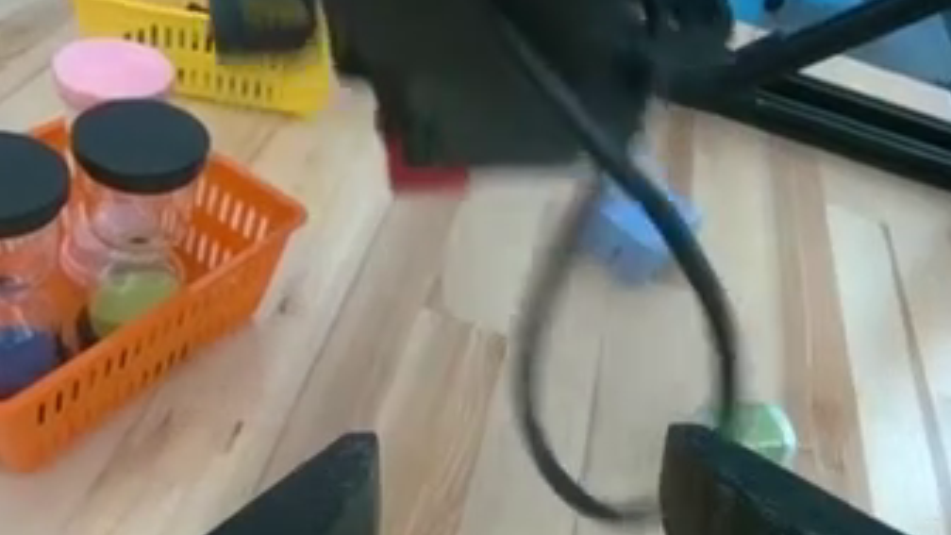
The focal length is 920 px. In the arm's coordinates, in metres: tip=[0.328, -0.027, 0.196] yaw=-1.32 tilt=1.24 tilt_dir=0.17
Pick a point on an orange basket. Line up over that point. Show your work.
Orange basket: at (46, 278)
Where the gripper would land: below the picture
Gap right in the picture ≈ -0.119 m
Gap up in the picture ≈ 0.174 m
Picture right, in the arm's axes = (cos(yaw), sin(yaw)) = (cos(-1.32), sin(-1.32)) = (0.248, -0.969)
Picture up, in the arm's axes = (-sin(yaw), cos(yaw)) = (0.969, 0.248)
Move = gap right · picture right + gap up · picture up = -0.119 · (0.248, -0.969) + 0.174 · (0.969, 0.248) = (0.139, 0.158) m
Target = tip + move = (0.328, -0.027) + (0.139, 0.158) = (0.467, 0.131) m
Length of the move = √(0.139² + 0.158²) = 0.210 m
Lined up before the move (within 0.02 m)? 0.210 ≥ 0.02, so no
